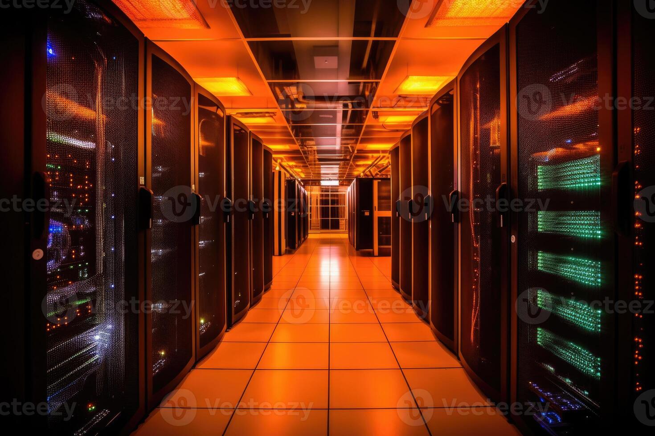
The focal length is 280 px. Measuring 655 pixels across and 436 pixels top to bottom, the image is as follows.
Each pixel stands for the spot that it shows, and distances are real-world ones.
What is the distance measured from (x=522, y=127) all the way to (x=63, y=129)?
1.93m

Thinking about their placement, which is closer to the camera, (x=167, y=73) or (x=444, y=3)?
(x=167, y=73)

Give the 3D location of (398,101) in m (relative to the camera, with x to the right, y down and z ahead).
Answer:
(1.20, -1.96, 4.67)

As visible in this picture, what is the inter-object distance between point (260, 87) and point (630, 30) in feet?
13.7

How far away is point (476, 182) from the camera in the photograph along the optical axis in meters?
1.76

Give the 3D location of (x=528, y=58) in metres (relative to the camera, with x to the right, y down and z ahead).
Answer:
(0.93, -0.74, 1.28)

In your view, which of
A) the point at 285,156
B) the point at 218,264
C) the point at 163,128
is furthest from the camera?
the point at 285,156

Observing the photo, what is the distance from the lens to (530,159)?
1308 millimetres

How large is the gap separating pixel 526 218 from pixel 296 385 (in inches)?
64.6

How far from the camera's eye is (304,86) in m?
4.32

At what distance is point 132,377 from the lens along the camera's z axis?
1.38 m

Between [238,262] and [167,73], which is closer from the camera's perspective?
[167,73]

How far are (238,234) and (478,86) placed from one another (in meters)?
2.45

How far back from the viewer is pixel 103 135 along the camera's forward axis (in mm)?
1229

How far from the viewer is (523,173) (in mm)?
1335

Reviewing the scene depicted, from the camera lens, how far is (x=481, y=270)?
1711mm

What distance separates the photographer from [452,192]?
1978mm

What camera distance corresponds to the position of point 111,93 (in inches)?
49.5

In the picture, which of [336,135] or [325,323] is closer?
[325,323]

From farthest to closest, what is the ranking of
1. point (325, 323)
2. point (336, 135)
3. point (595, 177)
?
point (336, 135) > point (325, 323) > point (595, 177)

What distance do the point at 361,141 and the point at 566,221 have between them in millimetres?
6597

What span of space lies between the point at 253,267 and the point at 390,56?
10.00 feet

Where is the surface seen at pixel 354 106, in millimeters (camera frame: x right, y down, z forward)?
(475, -1991, 4965)
